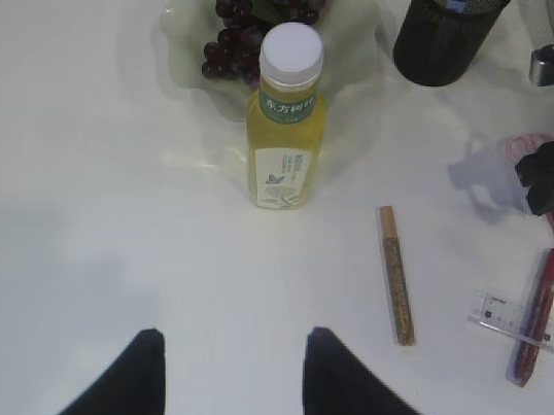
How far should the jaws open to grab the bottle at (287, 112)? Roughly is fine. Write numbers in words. six centimetres
